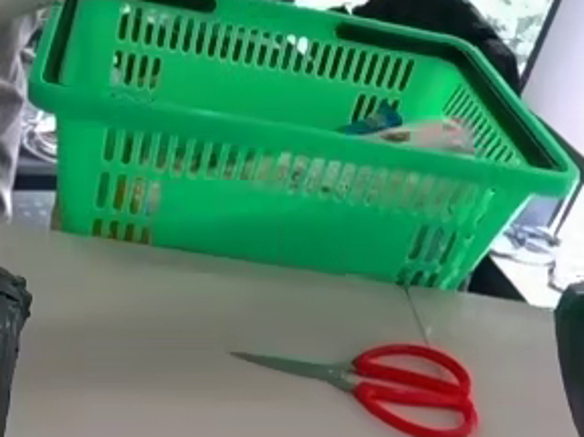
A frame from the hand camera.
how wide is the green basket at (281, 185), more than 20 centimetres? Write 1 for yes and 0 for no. 1
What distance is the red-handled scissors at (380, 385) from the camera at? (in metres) 0.487 metres
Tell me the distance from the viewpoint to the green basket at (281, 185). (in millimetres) 549 millimetres
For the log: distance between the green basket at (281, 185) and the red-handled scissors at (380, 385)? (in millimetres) 151 millimetres
